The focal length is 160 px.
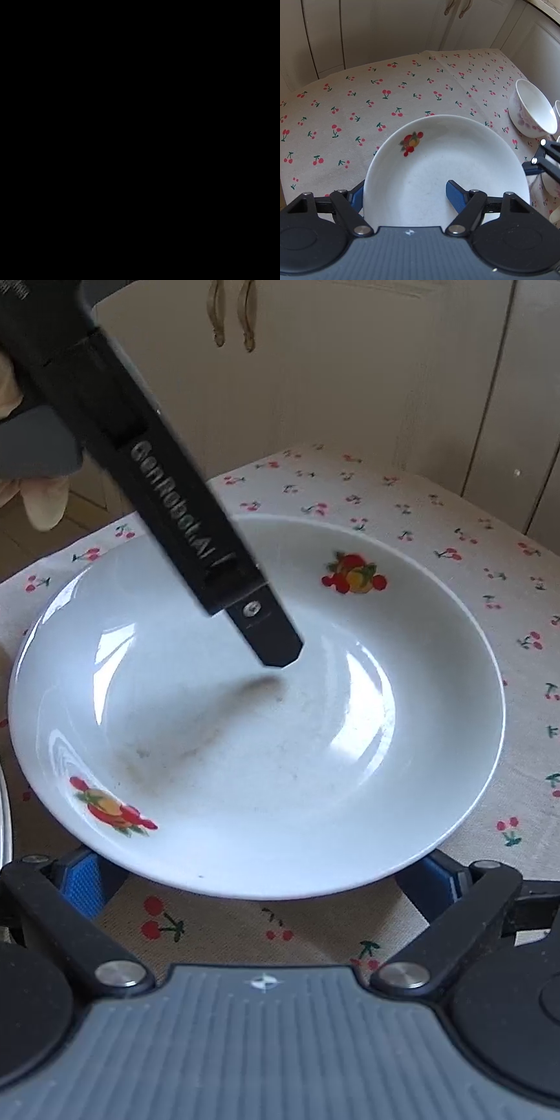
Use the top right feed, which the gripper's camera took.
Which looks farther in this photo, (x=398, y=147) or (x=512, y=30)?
(x=512, y=30)

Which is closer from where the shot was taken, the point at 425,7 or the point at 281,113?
the point at 281,113

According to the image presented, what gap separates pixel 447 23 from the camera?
463mm

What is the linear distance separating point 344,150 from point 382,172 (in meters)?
0.062

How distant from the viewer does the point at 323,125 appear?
17.2cm

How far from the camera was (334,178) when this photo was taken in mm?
151

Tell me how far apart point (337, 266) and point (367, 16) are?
1.519ft

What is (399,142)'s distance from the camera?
0.495 feet

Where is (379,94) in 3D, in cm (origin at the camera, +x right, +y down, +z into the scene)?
(-5.6, -6.3, 21.2)

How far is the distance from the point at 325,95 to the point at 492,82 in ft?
0.996

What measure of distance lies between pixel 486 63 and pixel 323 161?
1.226 ft

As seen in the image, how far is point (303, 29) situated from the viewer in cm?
22.7

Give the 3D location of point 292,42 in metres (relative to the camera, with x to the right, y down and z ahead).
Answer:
(-0.293, -0.236, 0.233)

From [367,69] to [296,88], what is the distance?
302 millimetres

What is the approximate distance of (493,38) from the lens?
2.173 feet

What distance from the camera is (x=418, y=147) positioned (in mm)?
165

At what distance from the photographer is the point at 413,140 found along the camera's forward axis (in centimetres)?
16.0

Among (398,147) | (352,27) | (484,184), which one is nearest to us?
(398,147)

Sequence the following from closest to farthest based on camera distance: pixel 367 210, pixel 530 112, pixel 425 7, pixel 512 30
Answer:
pixel 367 210 < pixel 530 112 < pixel 425 7 < pixel 512 30

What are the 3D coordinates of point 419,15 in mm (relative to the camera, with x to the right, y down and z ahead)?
(4, -382, 385)

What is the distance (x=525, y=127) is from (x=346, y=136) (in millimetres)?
259

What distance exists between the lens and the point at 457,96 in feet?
0.803

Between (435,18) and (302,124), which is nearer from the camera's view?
(302,124)
